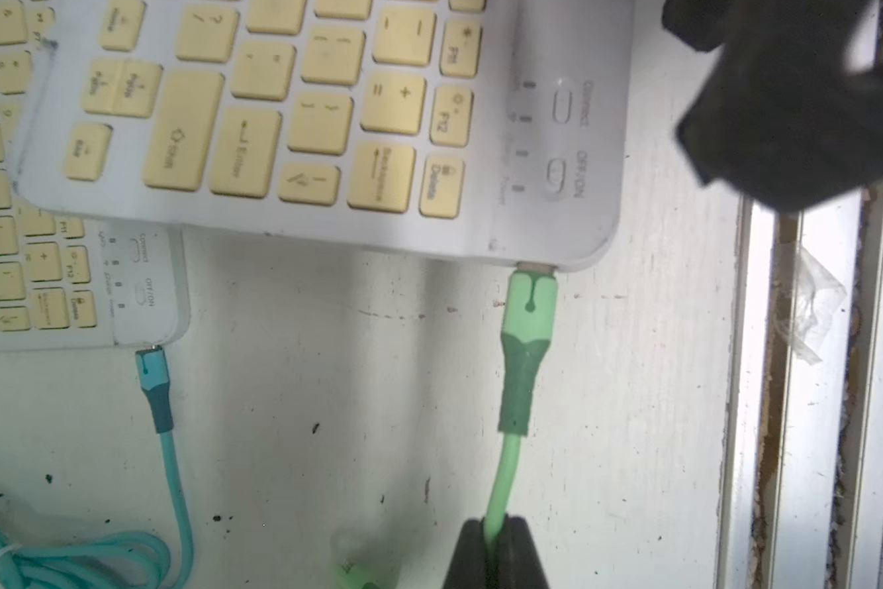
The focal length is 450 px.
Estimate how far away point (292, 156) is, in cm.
10.1
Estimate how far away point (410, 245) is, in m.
0.097
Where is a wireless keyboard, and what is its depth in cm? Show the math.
Location: (349, 71)
Edges: (49, 44), (627, 83)
Size in the image = √((627 - 49)² + (83 - 44)²) = 579 px
True size ≈ 14.1 cm
Distance = focal length × true size / size in the image = 450 × 14.1 / 579 = 11.0 cm
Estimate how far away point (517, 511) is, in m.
0.181
